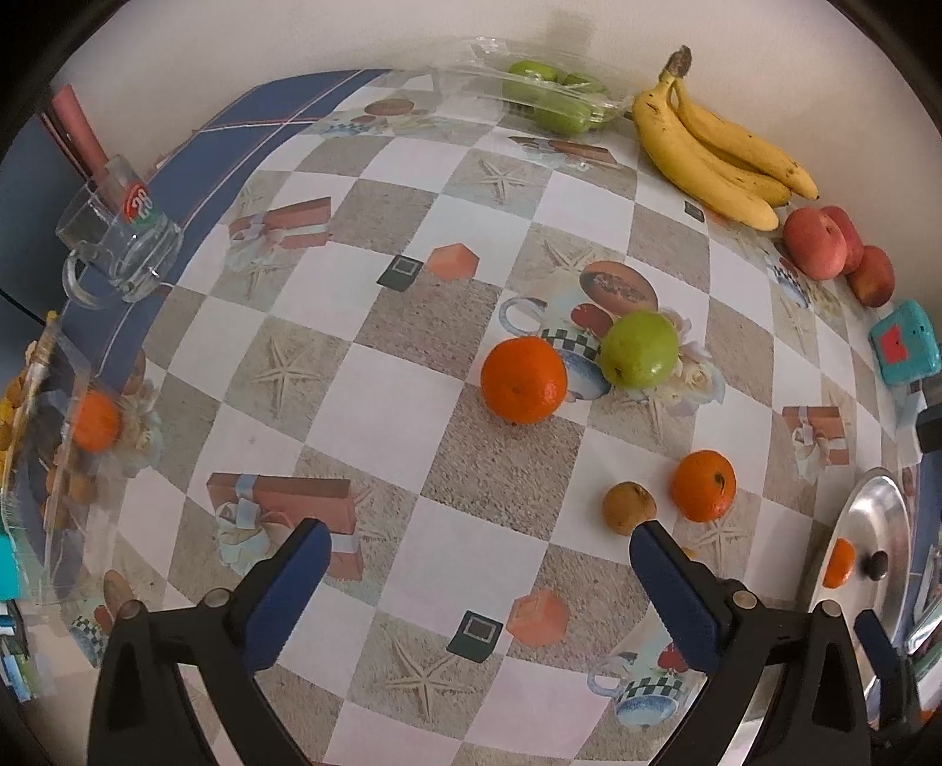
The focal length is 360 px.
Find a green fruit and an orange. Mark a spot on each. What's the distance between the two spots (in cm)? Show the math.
Green fruit: at (639, 349), depth ≈ 16.0 cm
Orange: at (524, 381), depth ≈ 15.3 cm
Difference across the image ≈ 6.0 cm
Depth difference = 16.0 - 15.3 = 0.7 cm
Distance = √(difference across the image² + depth difference²) = √(6.0² + 0.7²) = 6.0 cm
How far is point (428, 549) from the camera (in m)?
0.164
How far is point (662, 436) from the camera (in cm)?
18.3
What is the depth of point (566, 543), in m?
0.167
